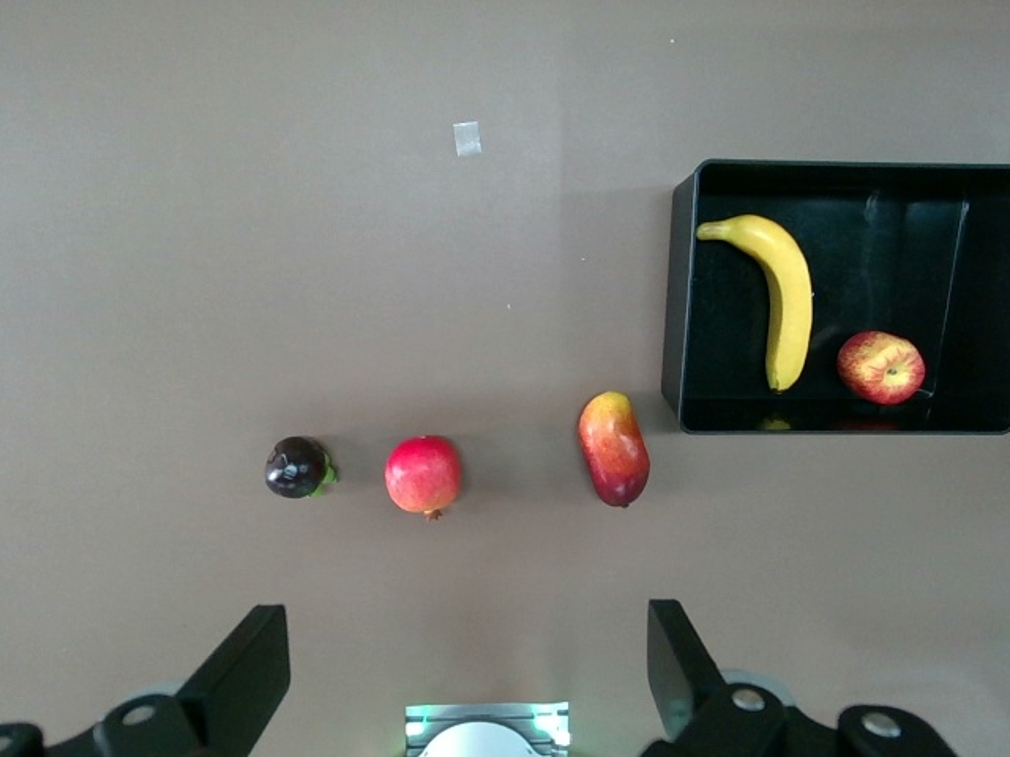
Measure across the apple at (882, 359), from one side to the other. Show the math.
Physical size ~ 6.6 cm
Edges: (870, 399), (891, 335)
Size in pixels = sqrt((891 - 870)**2 + (399 - 335)**2) = 67 px
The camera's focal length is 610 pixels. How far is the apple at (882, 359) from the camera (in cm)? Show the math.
Distance = focal length * physical size / size in pixels = 610 * 6.6 / 67 = 60.1 cm
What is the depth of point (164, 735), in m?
0.097
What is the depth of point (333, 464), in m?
0.663
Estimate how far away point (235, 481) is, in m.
0.664
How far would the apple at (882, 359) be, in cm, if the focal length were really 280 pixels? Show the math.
Distance = focal length * physical size / size in pixels = 280 * 6.6 / 67 = 27.6 cm
